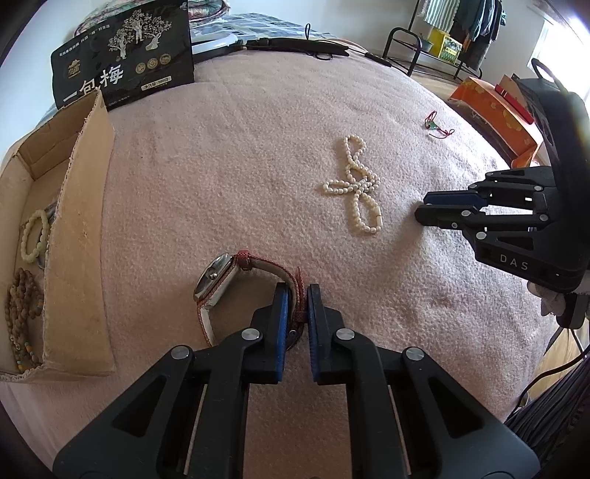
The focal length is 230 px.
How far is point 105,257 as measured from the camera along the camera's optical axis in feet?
0.393

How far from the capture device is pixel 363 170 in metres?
0.180

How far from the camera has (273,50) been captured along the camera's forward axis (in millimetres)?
351

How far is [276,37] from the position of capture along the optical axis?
40.7 cm

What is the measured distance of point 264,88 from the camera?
0.807 feet

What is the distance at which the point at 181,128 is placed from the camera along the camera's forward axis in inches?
7.57

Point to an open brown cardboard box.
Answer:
(79, 236)

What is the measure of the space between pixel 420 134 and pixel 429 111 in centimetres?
10.4

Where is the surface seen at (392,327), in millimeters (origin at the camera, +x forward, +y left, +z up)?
(123, -60, -59)

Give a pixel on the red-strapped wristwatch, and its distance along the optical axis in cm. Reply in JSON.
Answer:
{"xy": [225, 284], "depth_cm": 11.4}

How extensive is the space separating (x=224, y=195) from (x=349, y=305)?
11.2 centimetres

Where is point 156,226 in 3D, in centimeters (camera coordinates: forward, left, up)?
(13.7, 9.7, 0.4)

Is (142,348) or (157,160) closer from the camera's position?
(142,348)

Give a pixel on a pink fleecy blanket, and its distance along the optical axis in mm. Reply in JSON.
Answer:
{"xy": [240, 155], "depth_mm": 177}

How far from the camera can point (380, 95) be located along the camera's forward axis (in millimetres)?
278

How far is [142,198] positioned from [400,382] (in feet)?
0.640

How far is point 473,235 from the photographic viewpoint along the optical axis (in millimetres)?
116

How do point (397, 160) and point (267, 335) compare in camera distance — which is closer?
point (267, 335)

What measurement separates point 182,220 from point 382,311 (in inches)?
5.67

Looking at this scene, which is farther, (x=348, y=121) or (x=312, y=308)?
(x=348, y=121)
